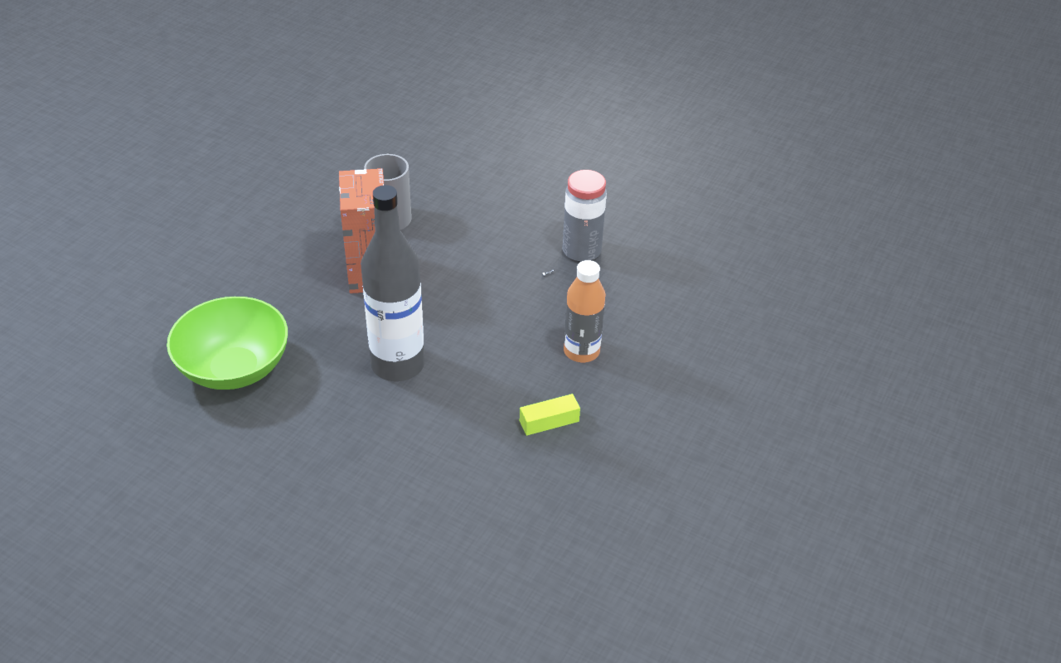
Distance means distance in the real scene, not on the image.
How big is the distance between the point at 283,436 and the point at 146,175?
2.090ft

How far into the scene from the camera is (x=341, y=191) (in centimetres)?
167.5

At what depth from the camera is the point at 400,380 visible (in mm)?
1633

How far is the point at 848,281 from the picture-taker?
1.806 metres

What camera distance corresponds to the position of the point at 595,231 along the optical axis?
1.778m

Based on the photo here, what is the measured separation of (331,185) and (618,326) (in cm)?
55.9

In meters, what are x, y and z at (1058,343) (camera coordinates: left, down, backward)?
(-0.773, 0.018, -1.721)

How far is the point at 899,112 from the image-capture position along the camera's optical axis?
213.7 cm

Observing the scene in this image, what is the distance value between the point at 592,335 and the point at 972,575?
575 mm

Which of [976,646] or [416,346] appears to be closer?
[976,646]

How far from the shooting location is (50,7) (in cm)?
232.0

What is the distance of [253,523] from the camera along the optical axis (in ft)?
4.781

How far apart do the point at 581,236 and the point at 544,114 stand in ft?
1.339

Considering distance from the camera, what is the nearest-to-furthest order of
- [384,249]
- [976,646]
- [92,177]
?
[976,646]
[384,249]
[92,177]

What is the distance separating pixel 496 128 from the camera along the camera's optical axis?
2067 mm

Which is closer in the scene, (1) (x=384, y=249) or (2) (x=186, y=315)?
(1) (x=384, y=249)

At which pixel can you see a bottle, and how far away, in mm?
(392, 294), 1518 mm

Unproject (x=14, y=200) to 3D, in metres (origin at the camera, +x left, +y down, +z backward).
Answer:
(0.829, -0.210, -1.891)
